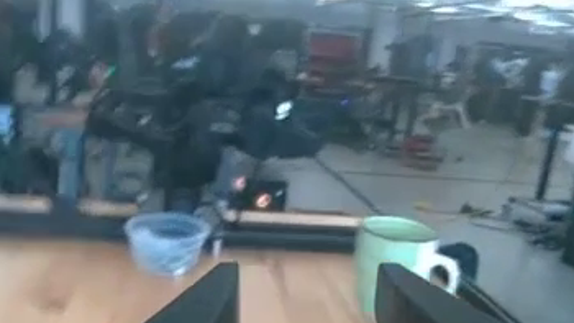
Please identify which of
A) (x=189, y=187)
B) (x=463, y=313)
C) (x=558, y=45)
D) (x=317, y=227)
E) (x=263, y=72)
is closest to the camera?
(x=463, y=313)

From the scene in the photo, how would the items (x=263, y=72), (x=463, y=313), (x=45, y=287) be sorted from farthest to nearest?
1. (x=263, y=72)
2. (x=45, y=287)
3. (x=463, y=313)

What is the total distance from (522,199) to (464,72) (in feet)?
3.683

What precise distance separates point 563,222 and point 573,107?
0.893 metres

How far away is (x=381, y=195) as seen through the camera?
3.982 metres

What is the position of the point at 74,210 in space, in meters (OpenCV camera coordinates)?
(-0.314, 0.073, 0.769)

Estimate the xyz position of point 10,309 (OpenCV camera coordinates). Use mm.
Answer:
(-290, 154, 531)

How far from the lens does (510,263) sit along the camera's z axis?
11.707 feet

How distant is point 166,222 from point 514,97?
412.3 cm

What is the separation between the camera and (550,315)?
281.8 cm

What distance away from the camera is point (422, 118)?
4.430 meters

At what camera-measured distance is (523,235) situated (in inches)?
161.02

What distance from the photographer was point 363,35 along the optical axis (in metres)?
4.163

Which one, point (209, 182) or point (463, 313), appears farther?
point (209, 182)

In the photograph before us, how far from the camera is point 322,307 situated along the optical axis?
62.7cm

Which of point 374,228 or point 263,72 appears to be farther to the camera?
point 263,72

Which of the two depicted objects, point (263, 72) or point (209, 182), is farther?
point (209, 182)

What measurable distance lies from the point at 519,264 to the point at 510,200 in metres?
1.000

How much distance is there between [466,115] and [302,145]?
4036 mm

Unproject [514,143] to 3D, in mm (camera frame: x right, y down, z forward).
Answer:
(1811, -135, 4384)

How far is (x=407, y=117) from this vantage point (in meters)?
4.407

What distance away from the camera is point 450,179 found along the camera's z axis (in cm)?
453.1

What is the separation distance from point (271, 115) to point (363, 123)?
3.781m
